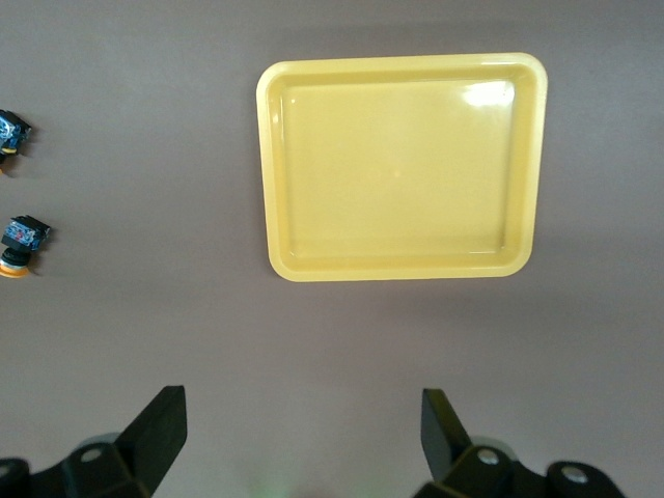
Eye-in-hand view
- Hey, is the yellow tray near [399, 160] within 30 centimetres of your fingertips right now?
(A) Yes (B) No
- (B) No
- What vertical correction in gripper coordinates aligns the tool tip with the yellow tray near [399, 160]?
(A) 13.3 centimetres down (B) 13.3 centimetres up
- (B) 13.3 centimetres up
